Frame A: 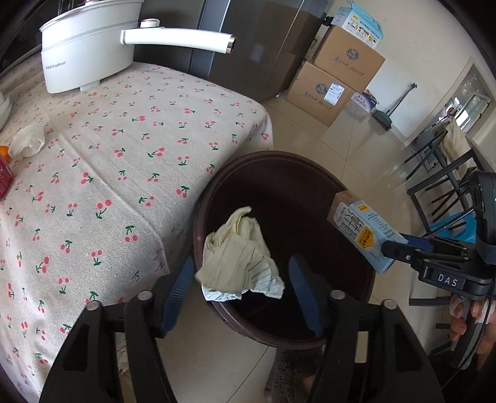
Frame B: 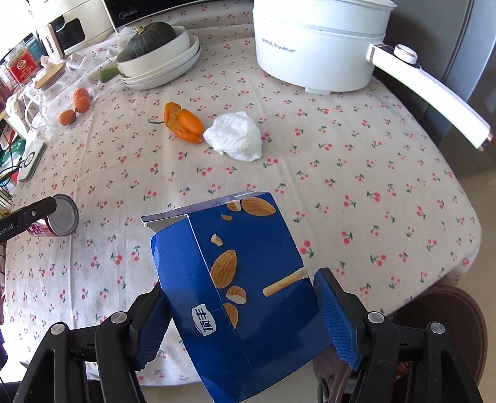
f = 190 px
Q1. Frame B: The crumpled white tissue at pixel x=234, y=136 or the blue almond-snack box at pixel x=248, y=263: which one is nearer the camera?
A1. The blue almond-snack box.

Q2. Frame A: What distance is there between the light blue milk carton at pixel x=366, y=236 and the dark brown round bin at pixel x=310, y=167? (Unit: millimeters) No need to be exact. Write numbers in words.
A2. One hundred forty-three millimetres.

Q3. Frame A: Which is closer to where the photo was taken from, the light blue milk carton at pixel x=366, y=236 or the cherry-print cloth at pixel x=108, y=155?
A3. The cherry-print cloth.

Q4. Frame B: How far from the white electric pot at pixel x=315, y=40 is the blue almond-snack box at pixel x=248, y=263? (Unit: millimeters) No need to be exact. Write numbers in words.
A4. Three hundred millimetres.

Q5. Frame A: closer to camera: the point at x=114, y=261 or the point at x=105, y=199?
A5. The point at x=114, y=261.

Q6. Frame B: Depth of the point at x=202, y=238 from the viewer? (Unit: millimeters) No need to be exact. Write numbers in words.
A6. Ninety-seven millimetres.

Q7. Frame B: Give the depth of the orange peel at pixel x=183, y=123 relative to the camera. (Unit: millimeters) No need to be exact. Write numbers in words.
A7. Two hundred seventy-seven millimetres.

